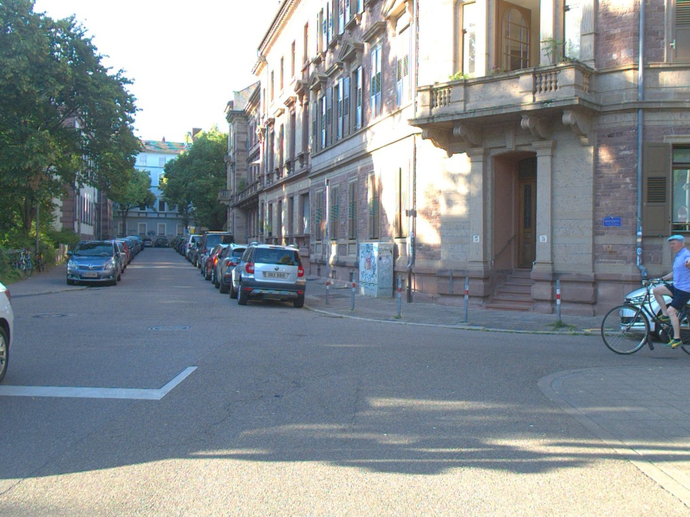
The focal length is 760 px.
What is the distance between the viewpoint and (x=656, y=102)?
16825 mm

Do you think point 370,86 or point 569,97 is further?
point 370,86

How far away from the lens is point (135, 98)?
3688 cm

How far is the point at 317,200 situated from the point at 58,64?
12.8 meters

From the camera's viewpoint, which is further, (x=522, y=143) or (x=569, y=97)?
(x=522, y=143)

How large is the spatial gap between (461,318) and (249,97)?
50567mm

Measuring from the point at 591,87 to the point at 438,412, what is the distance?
1284cm

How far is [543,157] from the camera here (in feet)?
60.2

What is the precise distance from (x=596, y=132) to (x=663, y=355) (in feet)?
27.8

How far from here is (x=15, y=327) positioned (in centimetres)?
872

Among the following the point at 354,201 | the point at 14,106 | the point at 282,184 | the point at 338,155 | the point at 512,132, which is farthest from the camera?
the point at 282,184

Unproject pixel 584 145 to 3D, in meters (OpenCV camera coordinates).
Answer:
(5.66, -2.55, 17.71)

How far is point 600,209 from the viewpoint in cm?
1758

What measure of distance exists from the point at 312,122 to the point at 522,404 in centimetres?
2942

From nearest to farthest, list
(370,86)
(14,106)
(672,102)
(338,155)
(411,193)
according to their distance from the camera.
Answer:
(672,102)
(411,193)
(370,86)
(338,155)
(14,106)

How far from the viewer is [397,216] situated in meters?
23.2

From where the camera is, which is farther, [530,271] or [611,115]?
[530,271]

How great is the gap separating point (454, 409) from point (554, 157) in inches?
504

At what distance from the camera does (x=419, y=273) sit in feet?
70.0

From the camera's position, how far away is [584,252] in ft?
58.4

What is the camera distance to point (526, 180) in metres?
20.6

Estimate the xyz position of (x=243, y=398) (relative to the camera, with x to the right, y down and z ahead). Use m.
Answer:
(-0.92, 1.22, 6.97)

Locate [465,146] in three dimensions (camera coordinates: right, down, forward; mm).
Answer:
(3211, -2850, 20046)
